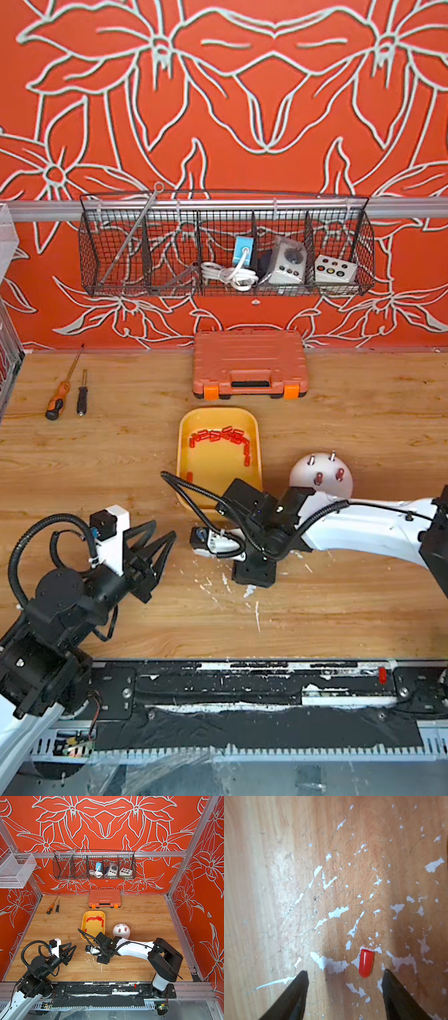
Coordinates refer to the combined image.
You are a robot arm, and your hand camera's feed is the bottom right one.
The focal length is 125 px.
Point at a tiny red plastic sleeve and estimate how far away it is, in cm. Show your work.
Pixel: (366, 963)
Endpoints: (364, 977), (367, 950)
Size in pixels = √((367 − 364)² + (977 − 950)²) = 27 px
Real size ≈ 2.6 cm
Depth = focal length × real size / size in pixels = 125 × 2.6 / 27 = 12.0 cm
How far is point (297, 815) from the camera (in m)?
0.121
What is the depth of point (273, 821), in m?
0.120
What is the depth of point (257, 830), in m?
0.120
